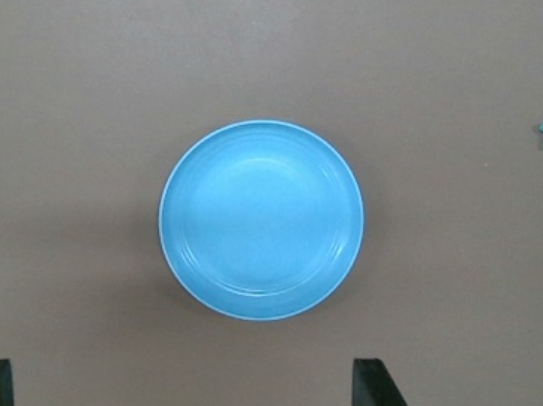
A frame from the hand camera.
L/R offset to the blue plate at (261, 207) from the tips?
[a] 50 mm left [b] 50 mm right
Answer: b
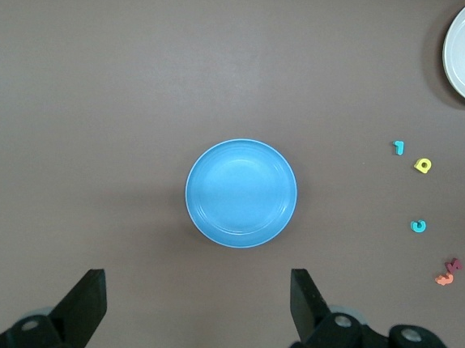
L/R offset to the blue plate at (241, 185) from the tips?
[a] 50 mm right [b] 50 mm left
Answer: a
